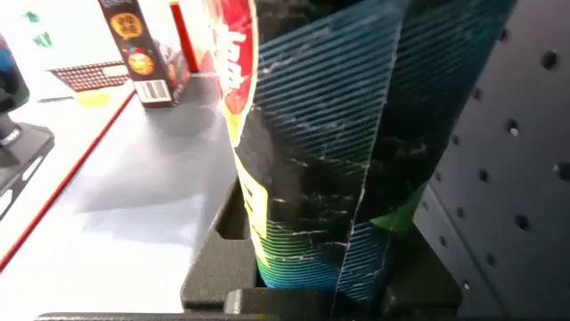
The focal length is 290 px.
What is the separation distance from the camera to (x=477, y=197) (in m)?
0.145

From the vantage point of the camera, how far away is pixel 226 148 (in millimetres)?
309

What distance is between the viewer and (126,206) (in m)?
0.259

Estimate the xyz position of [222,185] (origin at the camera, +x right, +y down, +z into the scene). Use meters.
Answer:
(-0.056, 0.022, 0.269)

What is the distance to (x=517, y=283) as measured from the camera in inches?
5.02

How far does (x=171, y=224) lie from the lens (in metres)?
0.240

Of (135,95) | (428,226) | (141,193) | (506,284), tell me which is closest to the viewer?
(506,284)

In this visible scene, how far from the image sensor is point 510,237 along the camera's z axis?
5.01 inches

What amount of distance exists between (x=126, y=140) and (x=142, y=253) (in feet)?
0.531

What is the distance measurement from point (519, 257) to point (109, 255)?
0.257 meters

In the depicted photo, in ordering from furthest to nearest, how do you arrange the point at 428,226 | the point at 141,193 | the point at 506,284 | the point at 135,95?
the point at 135,95
the point at 141,193
the point at 428,226
the point at 506,284

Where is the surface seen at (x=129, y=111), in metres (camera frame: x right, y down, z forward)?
(-0.201, -0.066, 0.380)

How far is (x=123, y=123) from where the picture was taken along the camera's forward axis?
0.358 metres

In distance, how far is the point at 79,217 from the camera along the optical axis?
25.2 centimetres

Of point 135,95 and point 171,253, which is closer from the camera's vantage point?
point 171,253

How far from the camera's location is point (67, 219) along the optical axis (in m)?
0.249

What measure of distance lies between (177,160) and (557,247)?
0.288 metres

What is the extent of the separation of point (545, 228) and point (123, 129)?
1.252ft

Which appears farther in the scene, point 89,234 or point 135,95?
point 135,95

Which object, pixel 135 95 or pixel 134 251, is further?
pixel 135 95

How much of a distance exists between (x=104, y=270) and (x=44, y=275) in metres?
0.043

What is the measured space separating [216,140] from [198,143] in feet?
0.067

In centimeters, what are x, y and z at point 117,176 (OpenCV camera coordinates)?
(-16.5, 1.5, 28.9)
